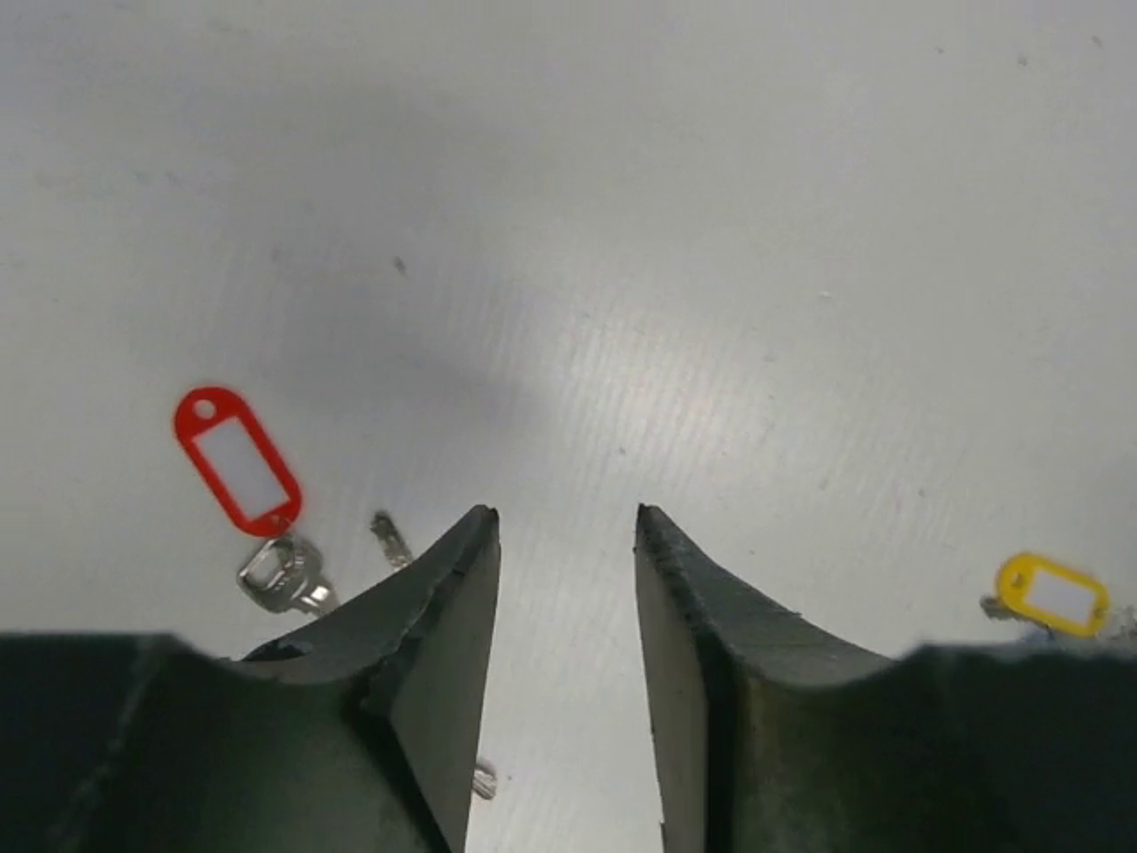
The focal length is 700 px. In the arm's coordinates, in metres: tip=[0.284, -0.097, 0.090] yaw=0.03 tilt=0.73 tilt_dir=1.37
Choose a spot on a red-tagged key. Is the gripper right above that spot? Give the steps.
Red-tagged key: pixel (219, 430)
Where the gripper would land: (527, 451)
Gap right in the picture ≈ -0.092 m
Gap up in the picture ≈ 0.009 m
Picture right, in the arm's axes = (cos(yaw), sin(yaw)) = (cos(0.03), sin(0.03)) = (1.000, 0.030)
Picture up, in the arm's axes = (-sin(yaw), cos(yaw)) = (-0.030, 1.000)
Move = gap right × picture right + gap up × picture up = -0.092 × (1.000, 0.030) + 0.009 × (-0.030, 1.000) = (-0.092, 0.006) m
New position = tip + move = (0.284, -0.097) + (-0.092, 0.006) = (0.192, -0.091) m
Length of the move = √((-0.092)² + 0.006²) = 0.092 m
Lined up (within 0.02 m)? 0.092 ≥ 0.02, so no
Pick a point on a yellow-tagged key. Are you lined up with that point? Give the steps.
Yellow-tagged key: pixel (1049, 594)
Where the gripper would land: (527, 451)
Gap right in the picture ≈ 0.199 m
Gap up in the picture ≈ -0.063 m
Picture right, in the arm's axes = (cos(yaw), sin(yaw)) = (cos(0.03), sin(0.03)) = (1.000, 0.030)
Picture up, in the arm's axes = (-sin(yaw), cos(yaw)) = (-0.030, 1.000)
Move = gap right × picture right + gap up × picture up = 0.199 × (1.000, 0.030) + (-0.063) × (-0.030, 1.000) = (0.201, -0.057) m
New position = tip + move = (0.284, -0.097) + (0.201, -0.057) = (0.485, -0.154) m
Length of the move = √(0.201² + (-0.057)²) = 0.209 m
Lined up (within 0.02 m)? 0.209 ≥ 0.02, so no
